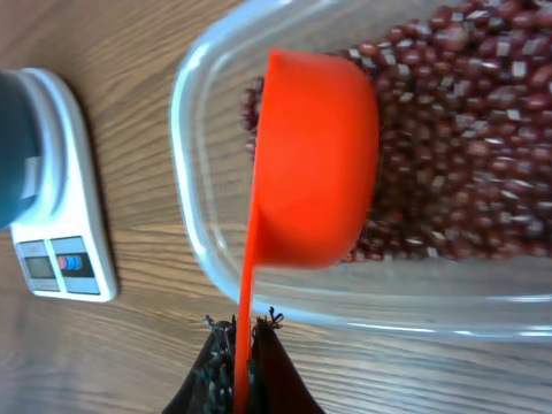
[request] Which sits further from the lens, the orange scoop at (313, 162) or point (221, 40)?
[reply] point (221, 40)
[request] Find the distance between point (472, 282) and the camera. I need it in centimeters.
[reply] 14.2 cm
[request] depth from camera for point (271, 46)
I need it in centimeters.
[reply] 14.8 cm
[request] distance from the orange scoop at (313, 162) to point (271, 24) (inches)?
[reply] 2.6 in
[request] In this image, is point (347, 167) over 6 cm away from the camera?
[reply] yes
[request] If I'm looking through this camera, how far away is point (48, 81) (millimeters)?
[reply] 305 mm
